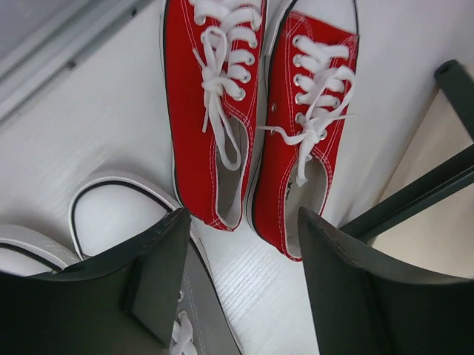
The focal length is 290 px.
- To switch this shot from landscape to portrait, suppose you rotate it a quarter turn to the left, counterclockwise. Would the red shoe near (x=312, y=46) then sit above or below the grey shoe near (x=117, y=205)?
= above
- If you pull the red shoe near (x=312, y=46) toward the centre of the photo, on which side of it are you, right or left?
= left
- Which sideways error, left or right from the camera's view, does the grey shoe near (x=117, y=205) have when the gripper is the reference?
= left
